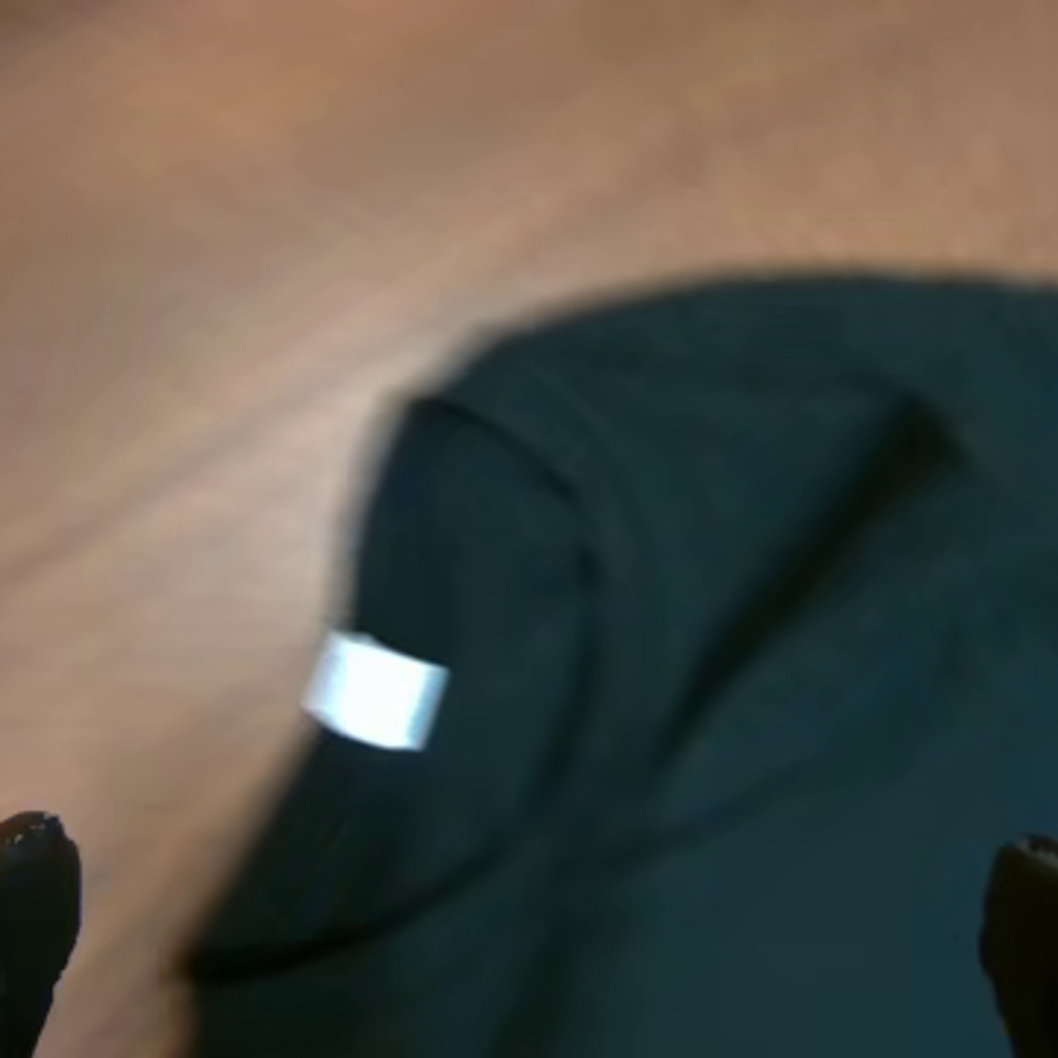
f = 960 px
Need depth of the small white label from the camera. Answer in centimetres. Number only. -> 29.6
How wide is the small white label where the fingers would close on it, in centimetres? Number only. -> 3.7
